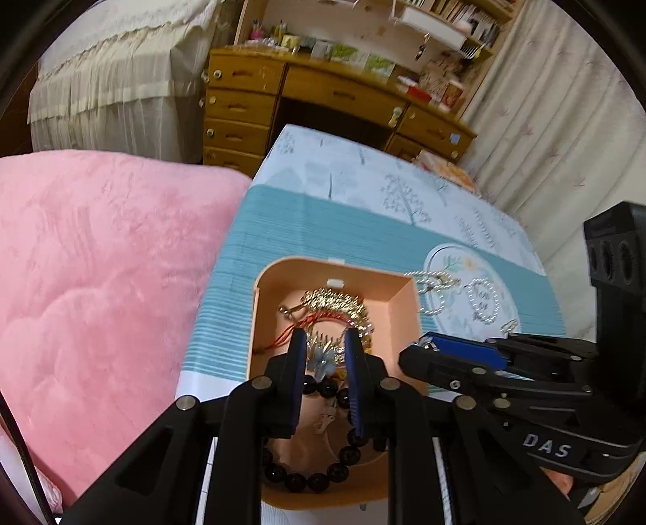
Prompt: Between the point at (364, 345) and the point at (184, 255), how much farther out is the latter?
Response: 5.6 inches farther.

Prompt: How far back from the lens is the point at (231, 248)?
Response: Around 9.1 inches.

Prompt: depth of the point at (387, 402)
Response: Approximately 2.8 inches.

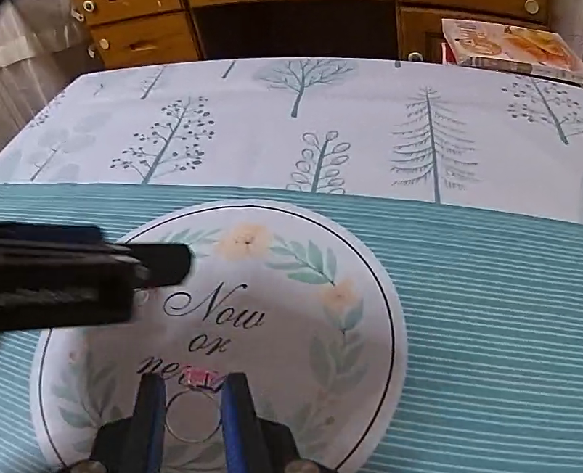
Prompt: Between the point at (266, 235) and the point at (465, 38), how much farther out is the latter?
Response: 15.4 inches farther.

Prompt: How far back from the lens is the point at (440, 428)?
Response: Around 6.9 inches.

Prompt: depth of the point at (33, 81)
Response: Approximately 43.6 inches.

